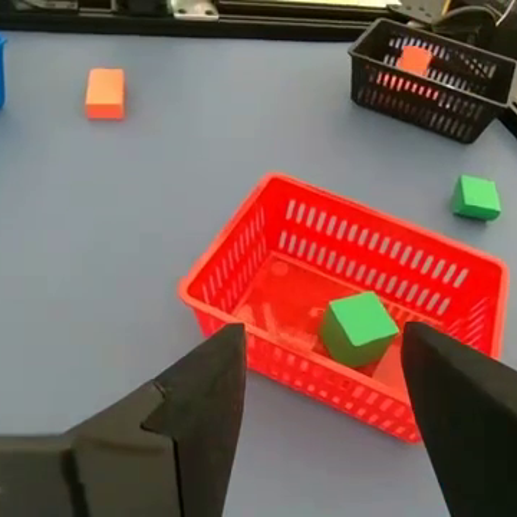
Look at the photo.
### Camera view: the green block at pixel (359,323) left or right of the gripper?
Right

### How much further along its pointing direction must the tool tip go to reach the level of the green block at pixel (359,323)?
13.2 centimeters

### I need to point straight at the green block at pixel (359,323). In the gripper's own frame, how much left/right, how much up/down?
3.4 centimeters to the right, 6.6 centimeters down

